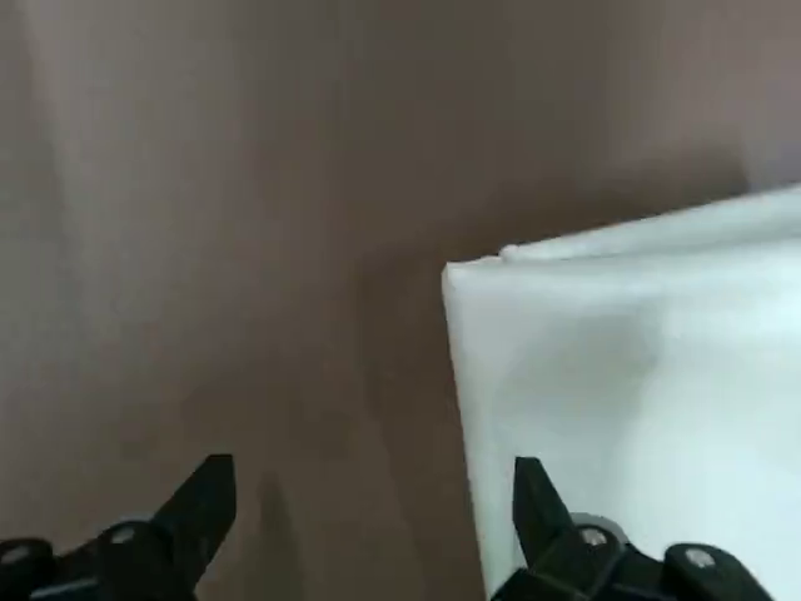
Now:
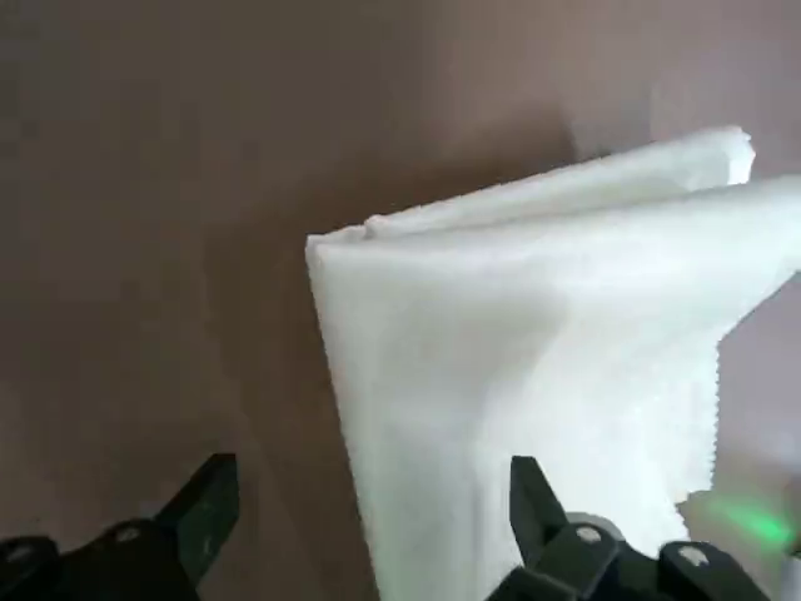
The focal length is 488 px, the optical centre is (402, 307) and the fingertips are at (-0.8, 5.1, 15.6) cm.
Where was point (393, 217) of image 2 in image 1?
[528, 247]
